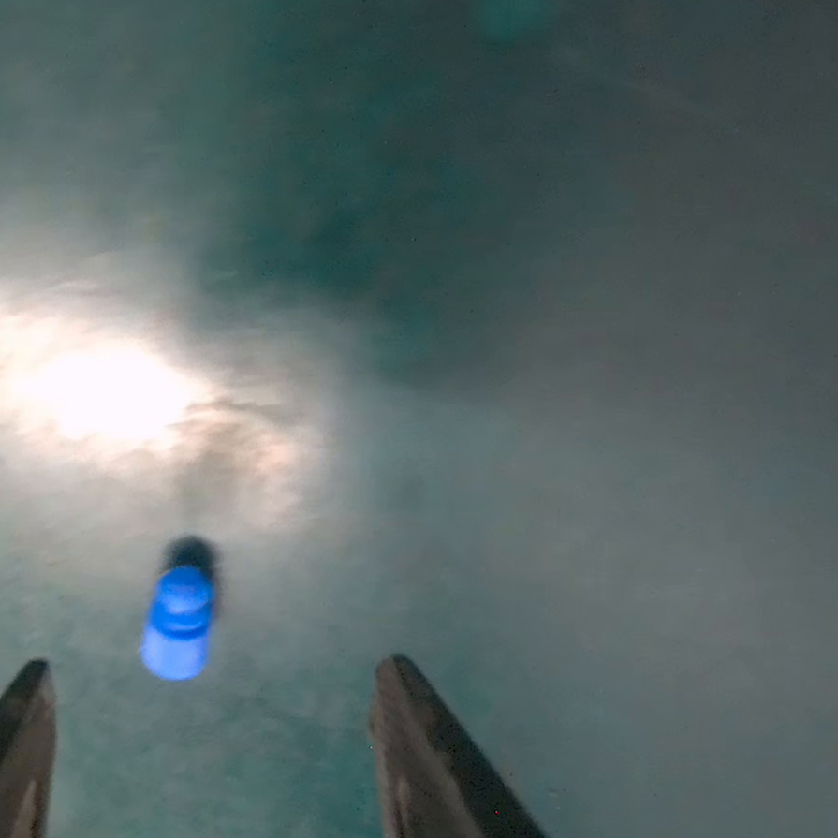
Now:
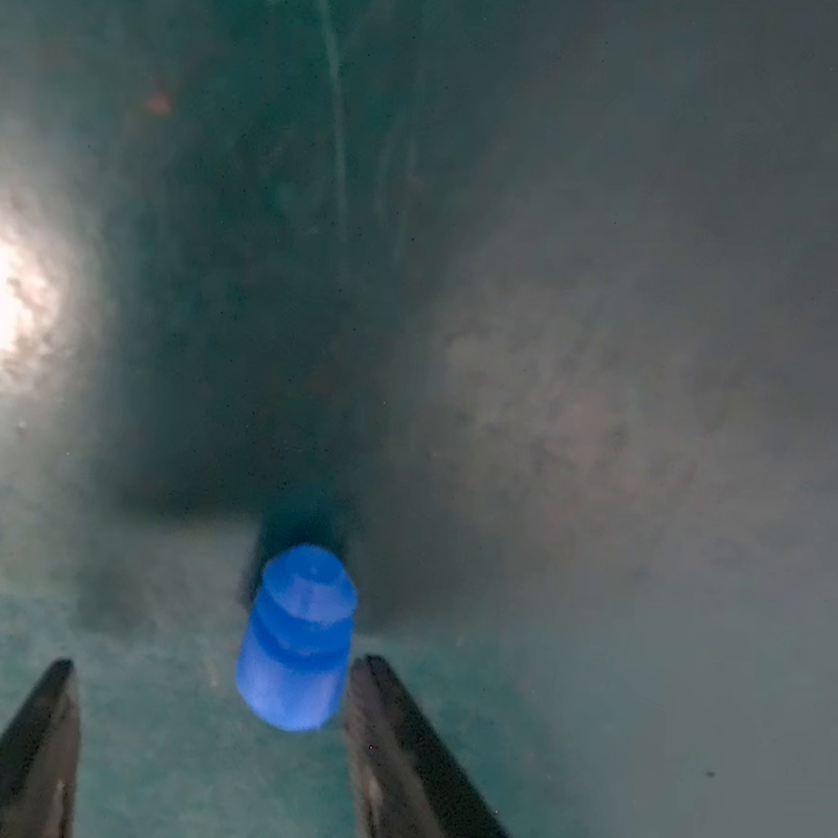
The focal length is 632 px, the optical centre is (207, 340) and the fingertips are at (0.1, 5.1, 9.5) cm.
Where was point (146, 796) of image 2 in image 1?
[142, 763]
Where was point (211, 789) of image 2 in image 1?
[187, 762]
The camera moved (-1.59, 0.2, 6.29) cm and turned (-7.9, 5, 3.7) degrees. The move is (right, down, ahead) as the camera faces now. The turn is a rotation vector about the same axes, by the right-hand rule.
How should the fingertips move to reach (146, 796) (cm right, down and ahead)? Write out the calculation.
Match in image 1: (142, 763)
Lens distortion: small
Corrected for the turn = (142, 763) rotated by (7.9, -5, -3.7) degrees = (116, 655)
Shift in y = 655 - 796 = -141 px
Pixels from centre = 655 - 340 = 315 px
Depth = (focal length * move down - pixels from centre * move ahead) / shift = (632 * 0.2 - 315 * 6.29) / (-141) = (126.4 - 1981.35) / (-141) = -1854.95 / (-141) = 13.2 cm
Right of the camera: about -1.3 cm
Down from the camera: about 8.9 cm
Offset = (right, down, depth) - fingertips = (-1.3, 8.9, 13.2) - (0.1, 5.1, 9.5) = (-1.4, 3.8, 3.7) cm
Would closing now pinch that exact spot? no
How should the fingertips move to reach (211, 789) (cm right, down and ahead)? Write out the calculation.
Match in image 1: (187, 762)
Lens distortion: small
Corrected for the turn = (187, 762) rotated by (7.9, -5, -3.7) degrees = (158, 650)
Shift in y = 650 - 789 = -139 px
Pixels from centre = 650 - 340 = 310 px
Depth = (focal length * move down - pixels from centre * move ahead) / shift = (632 * 0.2 - 310 * 6.29) / (-139) = (126.4 - 1949.9) / (-139) = -1823.5 / (-139) = 13.1 cm
Right of the camera: about 0.1 cm
Down from the camera: about 8.7 cm
Offset = (right, down, depth) - fingertips = (0.1, 8.7, 13.1) - (0.1, 5.1, 9.5) = (0.0, 3.6, 3.6) cm
Would closing now pinch that exact spot? no
